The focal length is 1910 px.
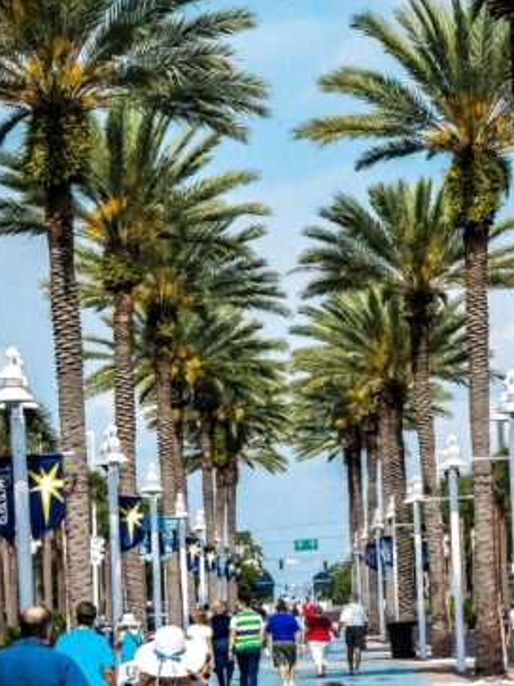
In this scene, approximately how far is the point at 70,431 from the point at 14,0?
6.74m

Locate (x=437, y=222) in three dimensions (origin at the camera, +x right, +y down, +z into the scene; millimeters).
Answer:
(4221, -2829, 44582)

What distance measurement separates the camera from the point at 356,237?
149ft

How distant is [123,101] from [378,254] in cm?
1735

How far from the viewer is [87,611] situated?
16.1 m

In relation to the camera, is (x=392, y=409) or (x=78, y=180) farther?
(x=392, y=409)

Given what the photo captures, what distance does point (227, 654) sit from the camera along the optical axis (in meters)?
33.1

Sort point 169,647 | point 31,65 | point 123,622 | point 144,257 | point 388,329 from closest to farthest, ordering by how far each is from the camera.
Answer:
point 169,647 < point 123,622 < point 31,65 < point 144,257 < point 388,329

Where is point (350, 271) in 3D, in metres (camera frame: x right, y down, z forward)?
(2.26, -1.74, 46.13)

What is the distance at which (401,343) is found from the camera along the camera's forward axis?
5737 cm

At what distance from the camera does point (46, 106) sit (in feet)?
91.1

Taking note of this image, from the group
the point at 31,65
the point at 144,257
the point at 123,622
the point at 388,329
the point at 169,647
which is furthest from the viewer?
the point at 388,329

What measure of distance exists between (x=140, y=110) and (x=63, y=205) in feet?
18.4

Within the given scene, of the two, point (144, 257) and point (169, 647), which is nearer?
point (169, 647)

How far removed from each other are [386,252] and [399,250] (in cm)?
33

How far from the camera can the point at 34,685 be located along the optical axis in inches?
387

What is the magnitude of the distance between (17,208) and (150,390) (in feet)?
91.9

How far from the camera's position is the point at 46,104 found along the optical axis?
2776 cm

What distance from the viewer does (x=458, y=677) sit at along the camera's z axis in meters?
36.2

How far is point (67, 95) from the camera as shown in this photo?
2782 cm

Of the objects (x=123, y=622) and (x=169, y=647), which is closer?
(x=169, y=647)

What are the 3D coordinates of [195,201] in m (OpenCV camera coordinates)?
(-1.33, -3.07, 41.41)

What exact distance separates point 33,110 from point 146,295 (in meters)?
19.4
